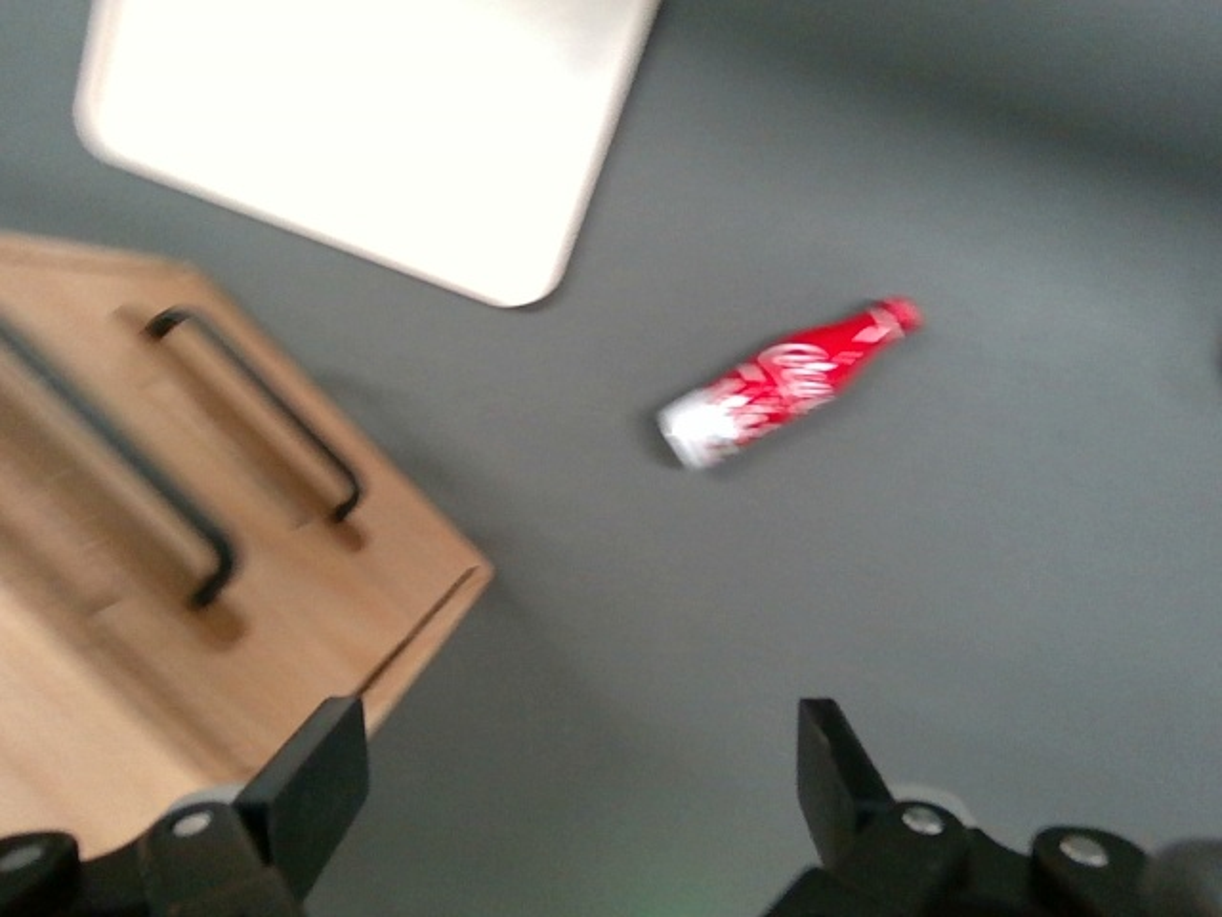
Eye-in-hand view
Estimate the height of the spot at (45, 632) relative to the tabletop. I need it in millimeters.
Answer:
Its height is 328 millimetres.
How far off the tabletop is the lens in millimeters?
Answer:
It's 563 millimetres up.
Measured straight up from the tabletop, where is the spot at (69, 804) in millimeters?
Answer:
It's 332 millimetres up.
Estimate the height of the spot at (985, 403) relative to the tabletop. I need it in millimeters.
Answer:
Its height is 0 millimetres.
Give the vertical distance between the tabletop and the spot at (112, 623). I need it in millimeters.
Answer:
It's 306 millimetres up.
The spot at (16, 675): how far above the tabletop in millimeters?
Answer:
Its height is 333 millimetres.
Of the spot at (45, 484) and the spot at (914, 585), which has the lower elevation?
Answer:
It's the spot at (914, 585).
